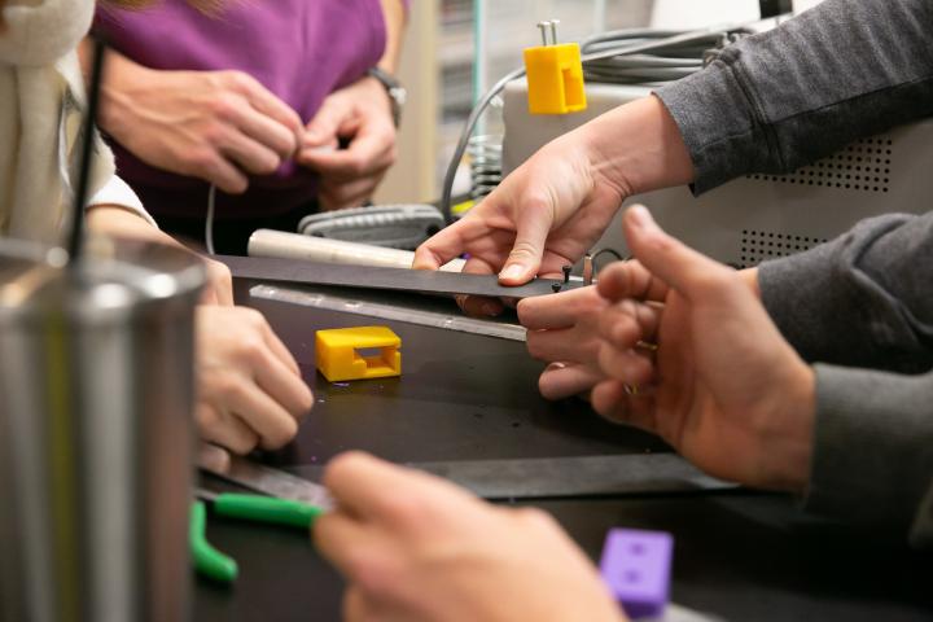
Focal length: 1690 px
**Between the gray knit sleeve cuff seen at (717,125) and the gray sweater sleeve seen at (859,296), what's the distance?
a) 31.1 centimetres
b) 48.3 centimetres**
a) 31.1 centimetres

**I want to know how far the metal ruler seen at (511,477) is from the white foam roller seen at (332,250).
a) 43.8 centimetres
b) 74.5 centimetres**
a) 43.8 centimetres

**Pixel (726,504) is how far from the white machine housing seen at (752,197)?
a) 22.1 centimetres
b) 89.0 centimetres
c) 44.4 centimetres**
c) 44.4 centimetres

**What's the distance from my viewpoint to the metal ruler seen at (511,477)?
a) 18.9 centimetres
b) 108.8 centimetres
c) 33.9 centimetres
d) 60.7 centimetres**
b) 108.8 centimetres

**Say the depth of the white foam roller seen at (332,250).
a) 75.3 centimetres
b) 146.9 centimetres
c) 559.4 centimetres
d) 286.7 centimetres**
b) 146.9 centimetres

**Let me know the depth of the white machine housing seen at (752,197).
a) 77.3 centimetres
b) 270.3 centimetres
c) 144.5 centimetres
d) 41.3 centimetres**
c) 144.5 centimetres

**What depth would a depth sensor at the camera report for the gray knit sleeve cuff seen at (717,125)?
a) 47.3 centimetres
b) 81.3 centimetres
c) 27.5 centimetres
d) 139.9 centimetres**
d) 139.9 centimetres

**Tell me the distance from the viewpoint to the gray sweater sleeve seen at (859,296).
a) 112.9 centimetres
b) 56.3 centimetres
c) 226.3 centimetres
d) 453.8 centimetres**
a) 112.9 centimetres

